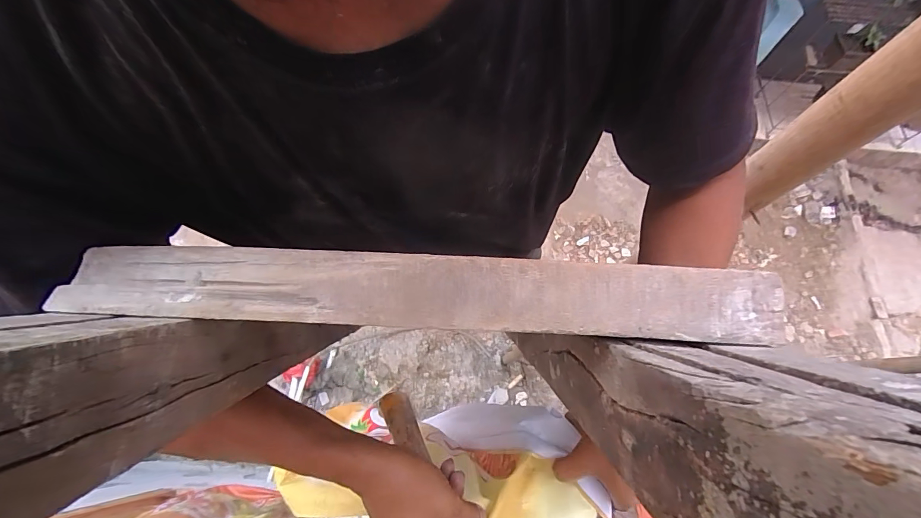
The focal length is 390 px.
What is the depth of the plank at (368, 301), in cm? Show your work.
Opposite edges: (78, 273), (784, 311)
Physical size ~ 37.9 cm
Apparent size = sqrt((784 - 78)**2 + (311 - 273)**2) = 707 px
Depth = focal length * physical size / apparent size = 390 * 37.9 / 707 = 20.9 cm
